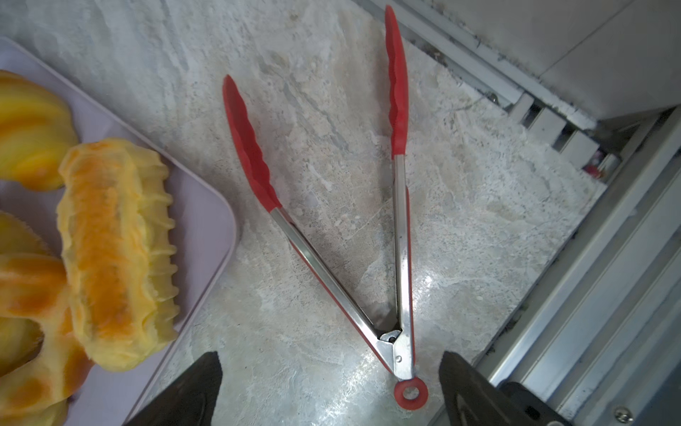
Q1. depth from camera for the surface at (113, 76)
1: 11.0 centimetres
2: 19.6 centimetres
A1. 2

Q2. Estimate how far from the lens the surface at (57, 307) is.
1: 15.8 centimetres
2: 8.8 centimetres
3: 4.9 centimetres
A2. 1

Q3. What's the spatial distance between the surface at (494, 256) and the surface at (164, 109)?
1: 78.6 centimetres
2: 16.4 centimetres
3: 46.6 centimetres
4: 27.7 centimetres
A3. 4

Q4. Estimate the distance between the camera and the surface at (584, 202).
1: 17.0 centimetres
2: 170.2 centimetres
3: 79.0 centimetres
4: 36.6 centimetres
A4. 1

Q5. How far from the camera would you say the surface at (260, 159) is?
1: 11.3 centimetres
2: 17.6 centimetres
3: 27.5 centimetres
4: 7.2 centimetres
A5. 2

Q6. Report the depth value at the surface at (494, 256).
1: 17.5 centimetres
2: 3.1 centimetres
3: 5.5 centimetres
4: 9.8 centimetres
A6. 1

